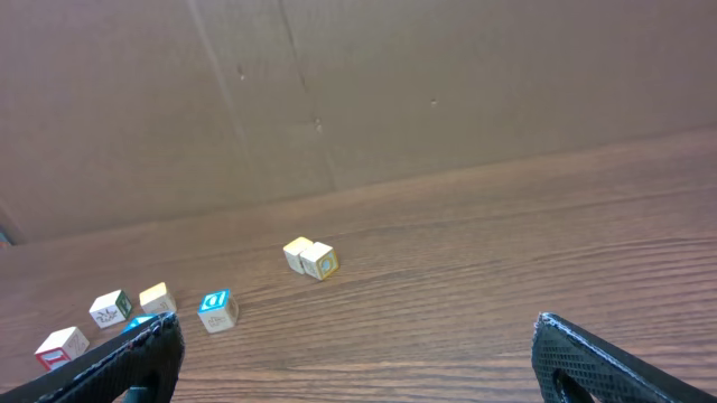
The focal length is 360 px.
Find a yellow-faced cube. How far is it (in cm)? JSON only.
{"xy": [319, 261], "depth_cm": 41.4}
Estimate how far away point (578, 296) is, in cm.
31.1
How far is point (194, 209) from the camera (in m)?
0.726
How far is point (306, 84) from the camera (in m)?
0.580
